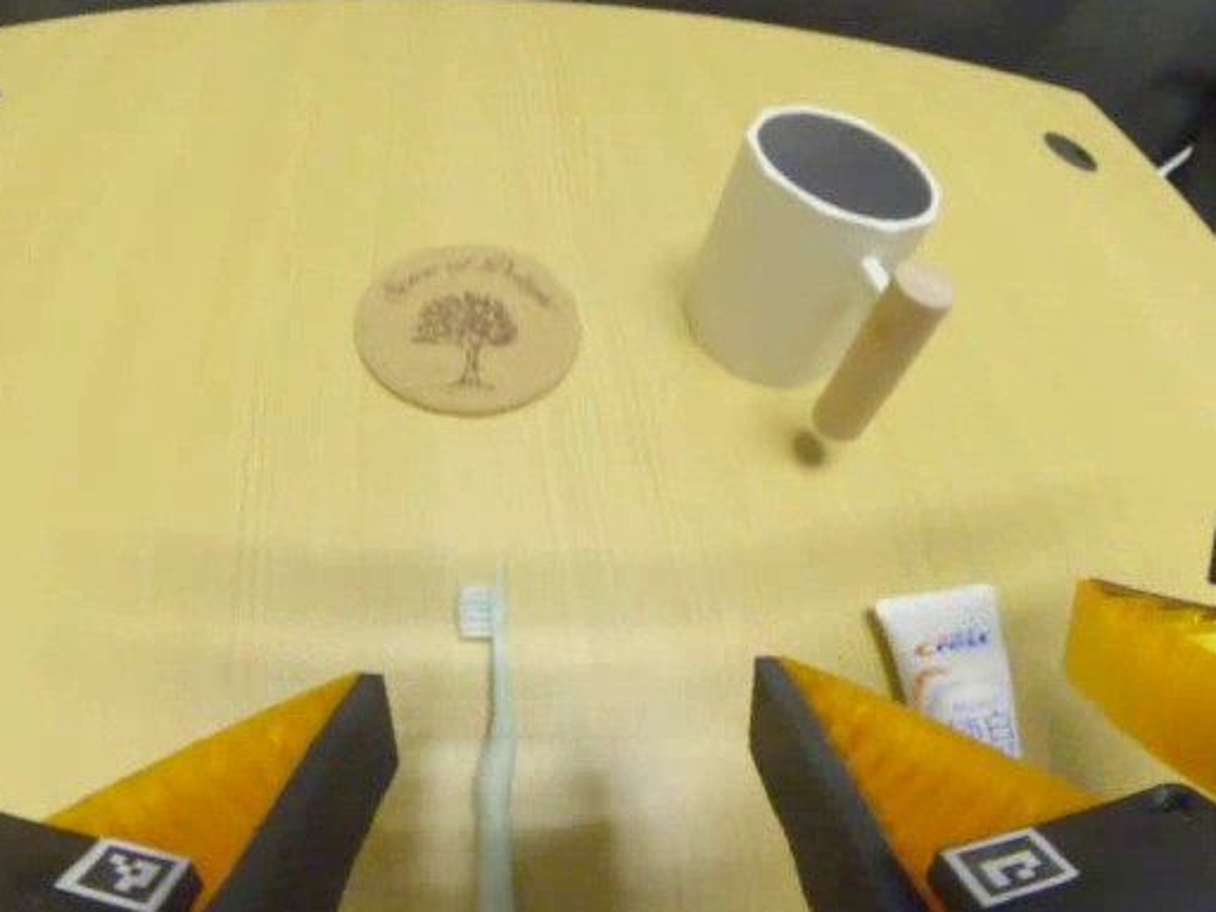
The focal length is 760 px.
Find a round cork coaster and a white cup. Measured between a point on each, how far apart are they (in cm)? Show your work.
Round cork coaster: at (461, 331), depth ≈ 31.1 cm
White cup: at (777, 224), depth ≈ 27.0 cm
Difference across the image ≈ 12.9 cm
Depth difference = 31.1 − 27.0 = 4.1 cm
Straight-line distance = √(difference across the image² + depth difference²) = √(12.9² + 4.1²) = 13.5 cm
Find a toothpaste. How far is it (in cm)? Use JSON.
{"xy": [946, 632], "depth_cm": 23.6}
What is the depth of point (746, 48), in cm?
59.3
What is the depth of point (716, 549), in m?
0.264
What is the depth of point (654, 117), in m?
0.479
